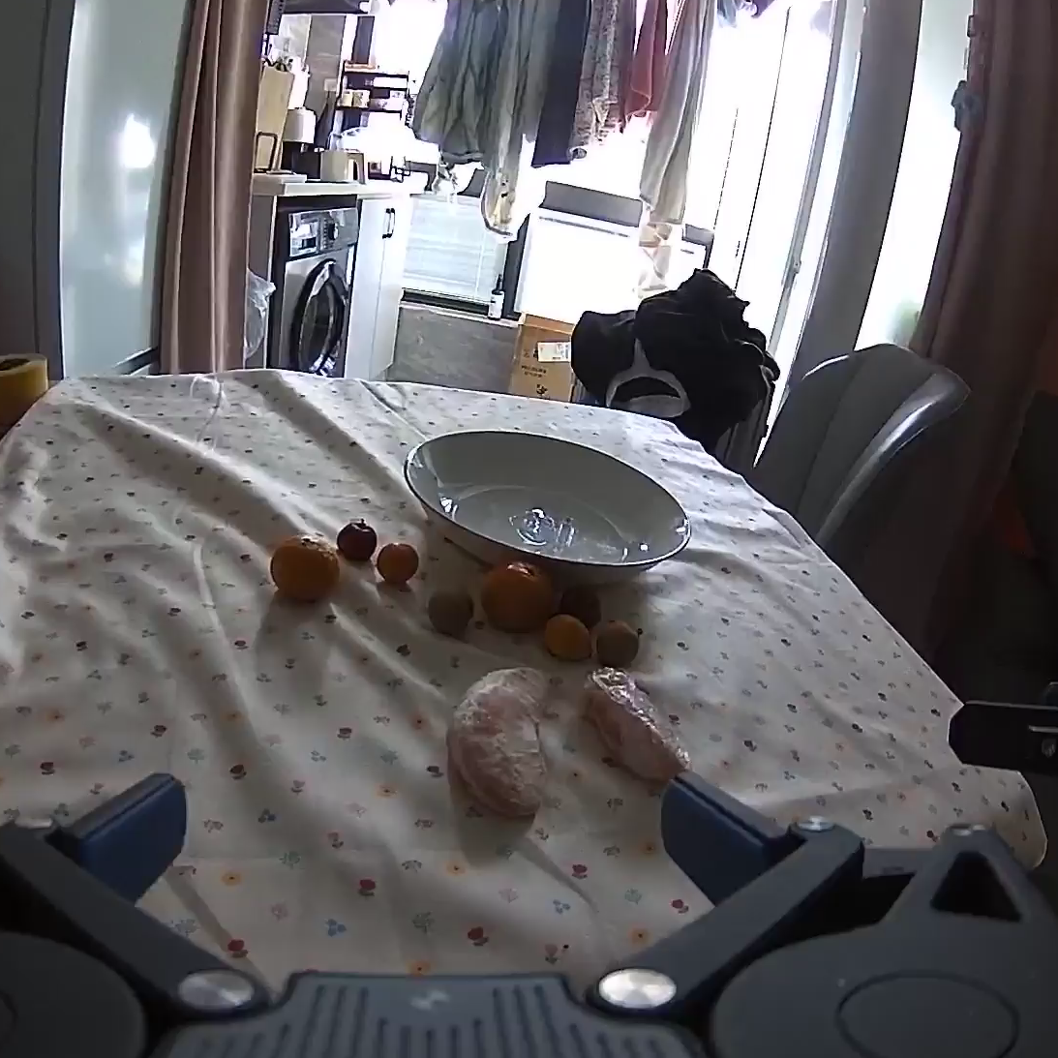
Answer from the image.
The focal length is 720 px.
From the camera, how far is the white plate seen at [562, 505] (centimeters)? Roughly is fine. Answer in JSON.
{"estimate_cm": 55}
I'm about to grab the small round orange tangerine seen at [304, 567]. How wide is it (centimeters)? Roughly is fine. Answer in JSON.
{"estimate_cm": 4}
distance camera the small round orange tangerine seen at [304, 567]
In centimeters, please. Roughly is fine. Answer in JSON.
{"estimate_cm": 40}
